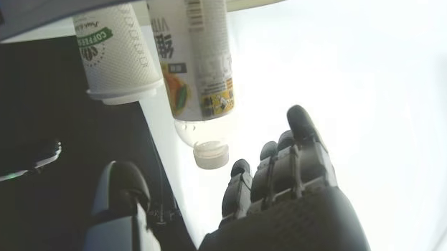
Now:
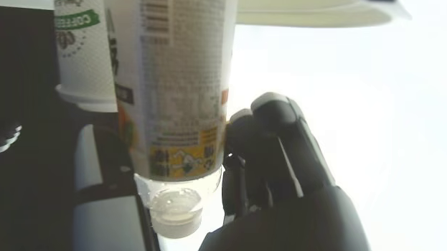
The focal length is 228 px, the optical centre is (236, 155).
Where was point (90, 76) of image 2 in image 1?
[113, 76]
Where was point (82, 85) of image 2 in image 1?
[108, 84]
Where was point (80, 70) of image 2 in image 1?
[105, 73]
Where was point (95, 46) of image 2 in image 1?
[112, 53]
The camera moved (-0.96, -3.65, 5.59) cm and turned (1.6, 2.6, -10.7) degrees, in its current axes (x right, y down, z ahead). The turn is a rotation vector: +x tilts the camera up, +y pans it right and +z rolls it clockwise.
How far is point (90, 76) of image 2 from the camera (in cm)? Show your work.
In image 1: (113, 76)
Lens distortion: small
Corrected for the turn = (113, 76) rotated by (-1.6, -2.6, 10.7) degrees = (117, 59)
Parallax in x = 117 - 90 = 27 px
Pixels from centre = 117 - 236 = -119 px
Depth = (focal length × move right - pixels from centre × move ahead) / parallax = (228 × (-0.96) - (-119) × 5.59) / 27 = (-218.88 - (-665.21)) / 27 = 446.33 / 27 = 16.5 cm
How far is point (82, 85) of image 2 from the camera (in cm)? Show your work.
In image 1: (108, 84)
Lens distortion: too large to triangulate
Depth ≈ 16.4 cm
